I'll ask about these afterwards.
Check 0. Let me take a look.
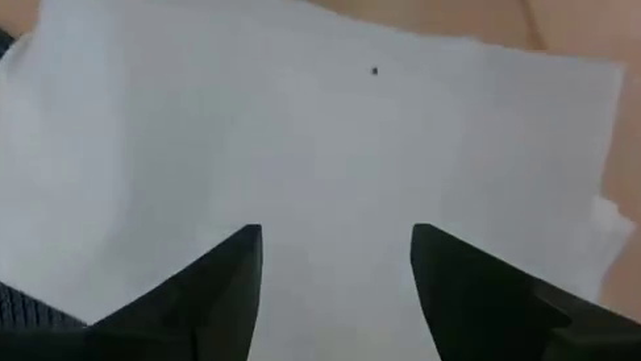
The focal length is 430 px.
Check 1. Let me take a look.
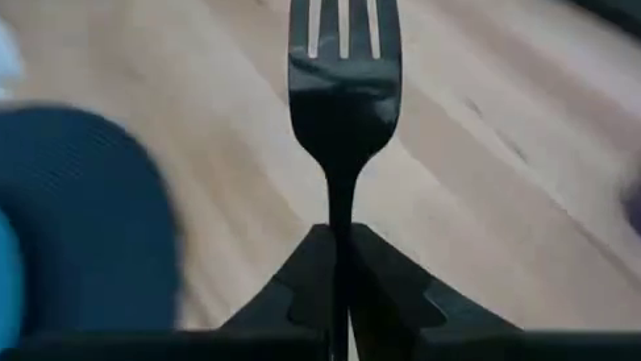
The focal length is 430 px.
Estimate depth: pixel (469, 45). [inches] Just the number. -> 13.2
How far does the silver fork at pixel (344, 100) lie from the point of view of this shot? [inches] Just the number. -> 3.5
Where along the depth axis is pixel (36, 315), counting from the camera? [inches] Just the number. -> 10.7
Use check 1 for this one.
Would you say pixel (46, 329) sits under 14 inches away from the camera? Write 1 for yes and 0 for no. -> 1
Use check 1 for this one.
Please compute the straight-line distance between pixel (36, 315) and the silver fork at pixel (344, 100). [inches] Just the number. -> 11.3
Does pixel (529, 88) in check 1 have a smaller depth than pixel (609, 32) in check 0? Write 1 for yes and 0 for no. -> 0
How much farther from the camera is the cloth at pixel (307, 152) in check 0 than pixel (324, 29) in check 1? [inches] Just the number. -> 2.9
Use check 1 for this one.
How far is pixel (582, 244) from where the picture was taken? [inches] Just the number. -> 9.9
